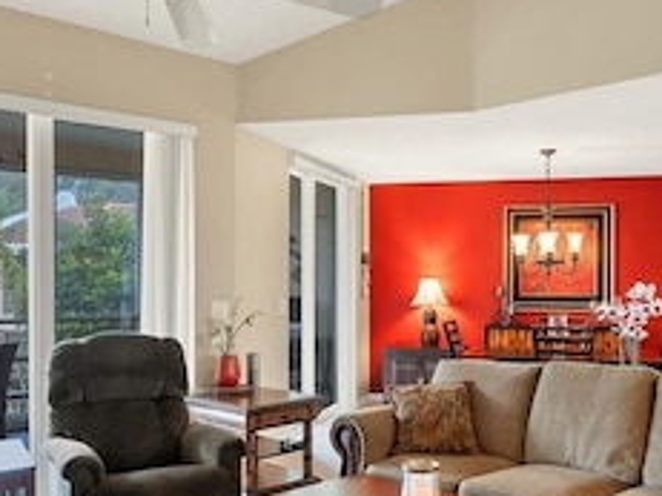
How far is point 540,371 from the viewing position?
4.15 meters

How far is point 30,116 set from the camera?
16.1ft

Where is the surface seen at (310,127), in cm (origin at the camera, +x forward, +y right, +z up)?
(580, -12, 83)

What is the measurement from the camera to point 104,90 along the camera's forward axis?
5.15 meters

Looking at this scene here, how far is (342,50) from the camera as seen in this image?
5488mm

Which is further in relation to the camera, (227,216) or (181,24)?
(227,216)

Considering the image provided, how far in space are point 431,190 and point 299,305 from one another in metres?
2.34

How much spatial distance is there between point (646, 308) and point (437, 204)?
345cm

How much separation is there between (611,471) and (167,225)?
3188 mm

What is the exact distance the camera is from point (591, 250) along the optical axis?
836cm

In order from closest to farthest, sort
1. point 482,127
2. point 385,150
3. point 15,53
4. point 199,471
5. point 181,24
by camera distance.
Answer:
point 181,24 < point 199,471 < point 15,53 < point 482,127 < point 385,150

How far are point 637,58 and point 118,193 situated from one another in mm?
3195

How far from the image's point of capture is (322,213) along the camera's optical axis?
26.6ft

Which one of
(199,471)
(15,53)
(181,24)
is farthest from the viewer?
(15,53)

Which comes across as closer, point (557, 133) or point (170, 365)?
point (170, 365)

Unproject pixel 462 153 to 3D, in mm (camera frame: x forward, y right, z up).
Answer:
(6907, 1124, 786)

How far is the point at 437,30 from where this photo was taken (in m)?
5.22

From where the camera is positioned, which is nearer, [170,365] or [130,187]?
[170,365]

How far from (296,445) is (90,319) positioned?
4.93 ft

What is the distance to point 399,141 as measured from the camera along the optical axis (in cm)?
633

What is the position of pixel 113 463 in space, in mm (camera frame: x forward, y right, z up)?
(4061, -1036, -1042)

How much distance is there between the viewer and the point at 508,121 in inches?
213

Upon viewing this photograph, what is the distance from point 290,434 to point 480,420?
2.72 metres
